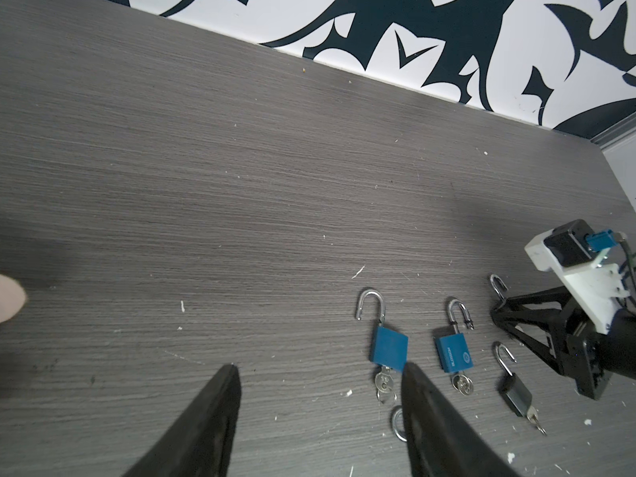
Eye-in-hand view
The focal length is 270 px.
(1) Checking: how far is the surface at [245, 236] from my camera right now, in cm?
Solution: about 29 cm
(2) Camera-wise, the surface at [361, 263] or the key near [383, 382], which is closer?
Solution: the key near [383, 382]
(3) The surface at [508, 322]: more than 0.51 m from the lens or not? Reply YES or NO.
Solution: NO
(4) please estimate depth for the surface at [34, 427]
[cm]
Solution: about 20 cm
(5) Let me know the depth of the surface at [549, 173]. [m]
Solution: about 0.53 m
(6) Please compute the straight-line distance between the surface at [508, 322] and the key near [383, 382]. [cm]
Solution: about 19 cm
